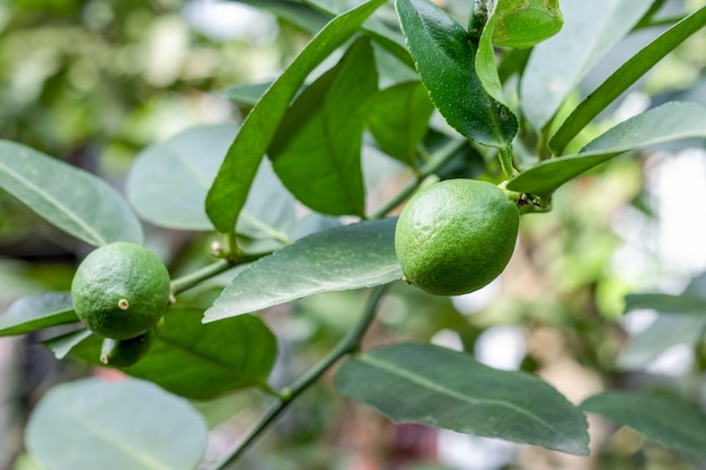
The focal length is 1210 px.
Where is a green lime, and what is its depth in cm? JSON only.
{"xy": [456, 236], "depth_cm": 36.0}
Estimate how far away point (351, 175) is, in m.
0.49
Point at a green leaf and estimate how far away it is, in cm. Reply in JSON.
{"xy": [462, 397], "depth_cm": 45.4}
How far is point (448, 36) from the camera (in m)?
0.38
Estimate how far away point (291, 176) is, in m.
0.48
